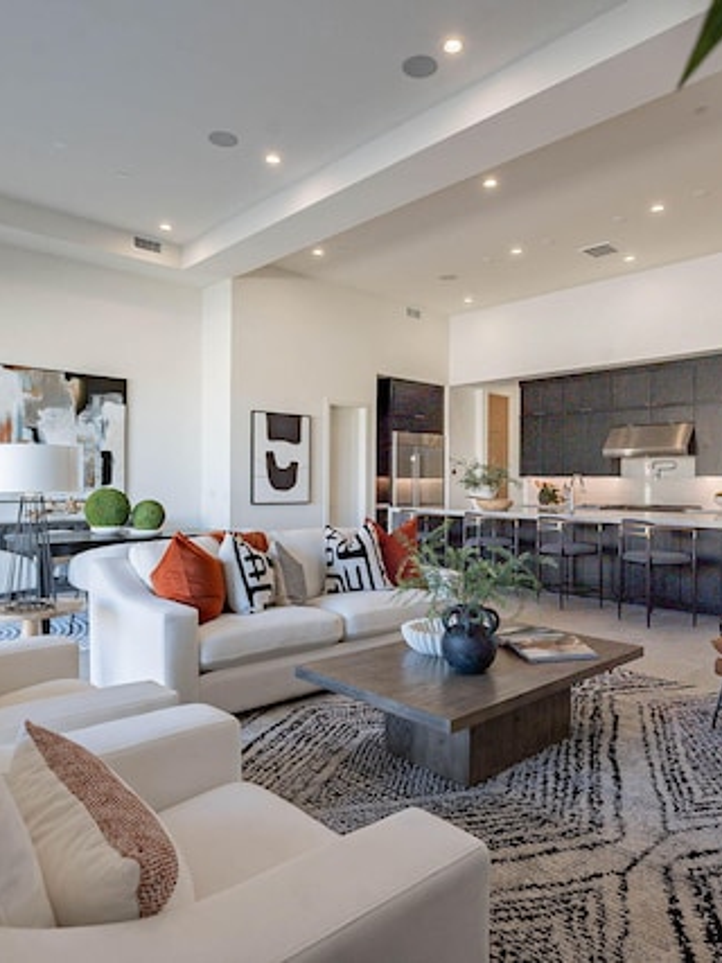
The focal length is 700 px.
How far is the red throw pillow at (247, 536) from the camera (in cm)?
395.1
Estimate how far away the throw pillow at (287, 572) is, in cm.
402.7
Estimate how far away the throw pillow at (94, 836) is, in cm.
108.9
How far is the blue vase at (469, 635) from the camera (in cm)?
281.7
